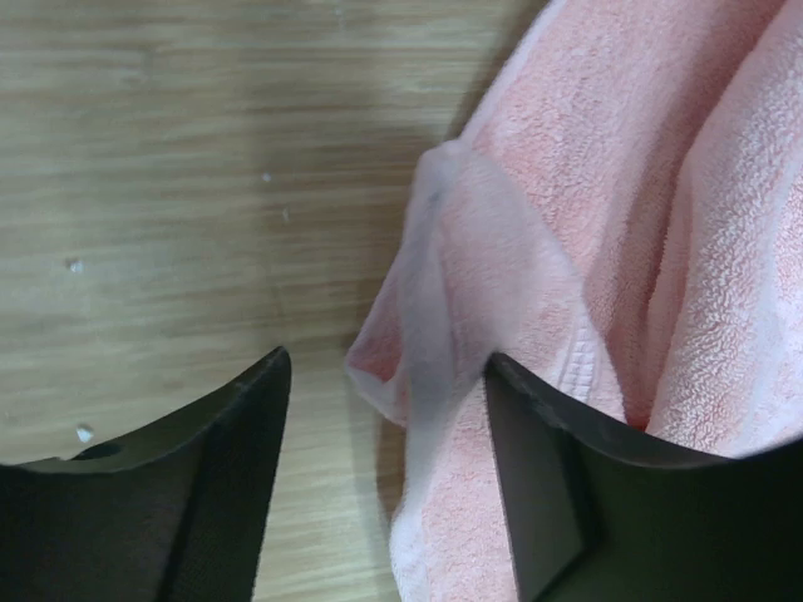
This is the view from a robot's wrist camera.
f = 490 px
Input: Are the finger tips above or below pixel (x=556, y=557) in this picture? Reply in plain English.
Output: The finger tips appear above pixel (x=556, y=557) in the picture.
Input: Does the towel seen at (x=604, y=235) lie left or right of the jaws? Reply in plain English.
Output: To center on the towel, the arm must translate right.
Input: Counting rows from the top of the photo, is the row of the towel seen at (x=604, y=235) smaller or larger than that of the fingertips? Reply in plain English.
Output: The row number is smaller for the towel seen at (x=604, y=235).
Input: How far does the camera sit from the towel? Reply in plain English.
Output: From where the picture was taken, the towel is about 0.157 m away.
